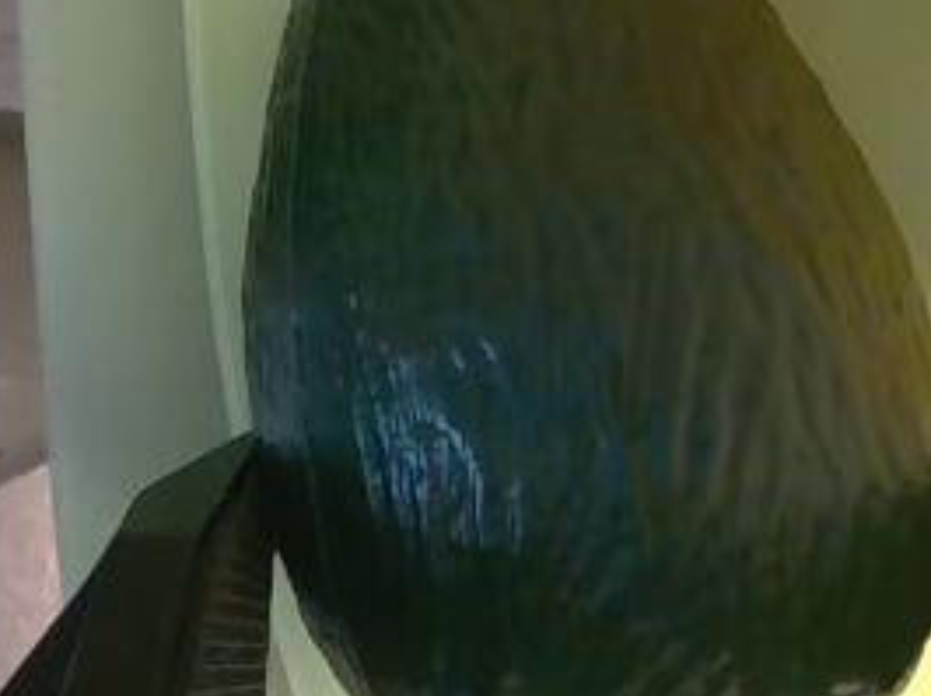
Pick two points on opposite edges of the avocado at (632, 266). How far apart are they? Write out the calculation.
Real size: about 5.1 cm
Edges: (264, 451), (859, 153)
Apparent size = sqrt((859 - 264)^2 + (451 - 153)^2) = 665 px
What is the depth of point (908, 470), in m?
0.100
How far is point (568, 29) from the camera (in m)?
0.096
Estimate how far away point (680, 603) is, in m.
0.094
